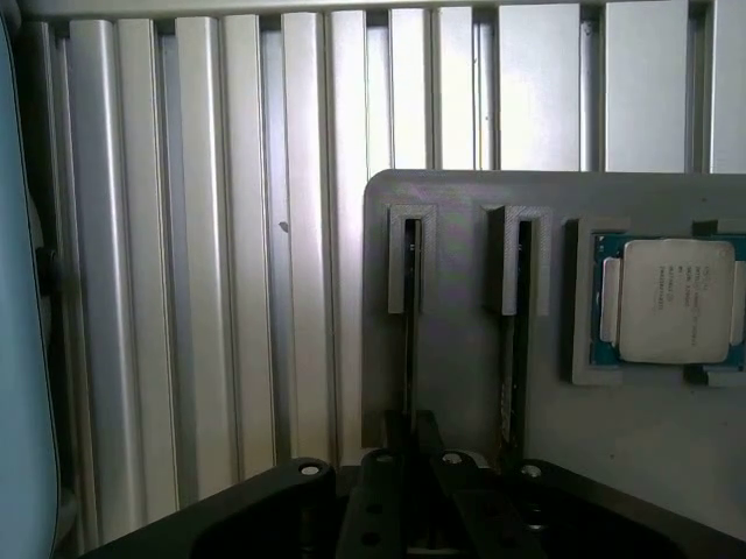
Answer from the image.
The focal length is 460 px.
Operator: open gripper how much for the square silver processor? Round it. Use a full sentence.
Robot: Side to side, the width of the square silver processor is about 4 cm.
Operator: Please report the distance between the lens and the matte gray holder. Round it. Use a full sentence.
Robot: The photo places the matte gray holder at a depth of 17 cm.
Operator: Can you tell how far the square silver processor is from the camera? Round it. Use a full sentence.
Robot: In camera coordinates, the square silver processor has a depth of 15 cm.
